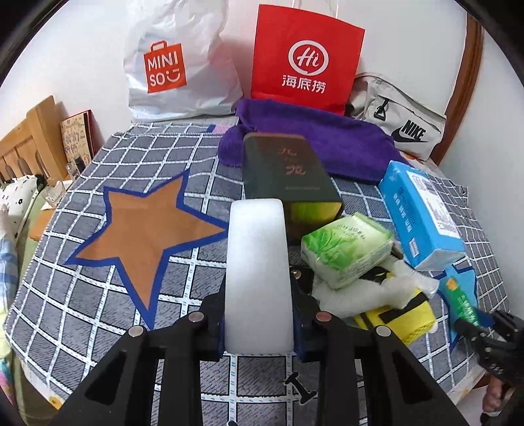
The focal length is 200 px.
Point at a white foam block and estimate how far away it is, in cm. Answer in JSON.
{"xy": [257, 314], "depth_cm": 8.3}
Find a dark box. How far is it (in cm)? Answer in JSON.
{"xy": [281, 166], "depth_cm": 18.0}
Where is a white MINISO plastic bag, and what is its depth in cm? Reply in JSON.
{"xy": [179, 68], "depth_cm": 25.2}
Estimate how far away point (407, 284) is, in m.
0.12
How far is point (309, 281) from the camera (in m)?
0.17
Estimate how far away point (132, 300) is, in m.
0.14
